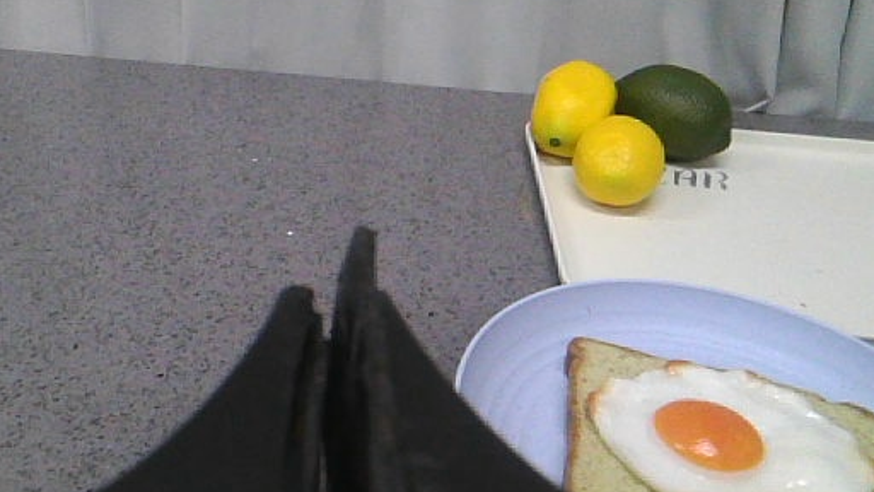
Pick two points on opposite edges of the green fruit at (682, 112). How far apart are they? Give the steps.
Actual span ≈ 8.5 cm
Edges: (635, 70), (723, 149)
Span in pixels = sqrt((723 - 635)^2 + (149 - 70)^2) = 118 px
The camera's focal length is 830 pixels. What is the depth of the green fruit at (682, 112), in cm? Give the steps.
Depth = focal length * actual span / span in pixels = 830 * 8.5 / 118 = 59.8 cm
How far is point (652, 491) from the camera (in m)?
0.320
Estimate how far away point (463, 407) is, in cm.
8.7
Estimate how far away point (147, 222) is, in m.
0.525
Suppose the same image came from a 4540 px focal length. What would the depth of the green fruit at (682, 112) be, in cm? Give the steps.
Depth = focal length * actual span / span in pixels = 4540 * 8.5 / 118 = 327.0 cm
